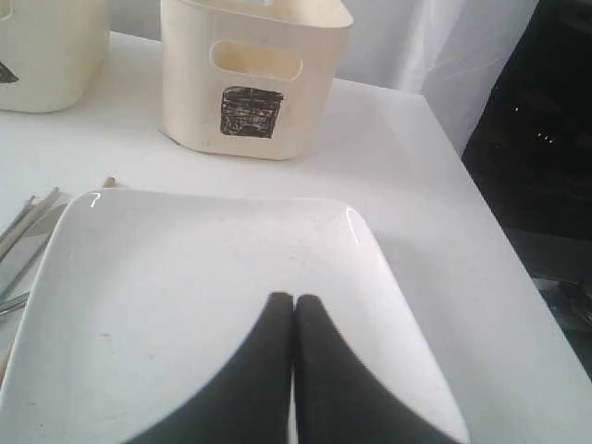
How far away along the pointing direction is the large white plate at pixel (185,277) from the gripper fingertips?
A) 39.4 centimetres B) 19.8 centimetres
B

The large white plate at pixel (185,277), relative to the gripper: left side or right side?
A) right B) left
B

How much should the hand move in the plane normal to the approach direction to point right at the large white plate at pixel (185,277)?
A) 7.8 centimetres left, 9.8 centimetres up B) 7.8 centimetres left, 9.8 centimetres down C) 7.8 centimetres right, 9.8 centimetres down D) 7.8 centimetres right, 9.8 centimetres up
B

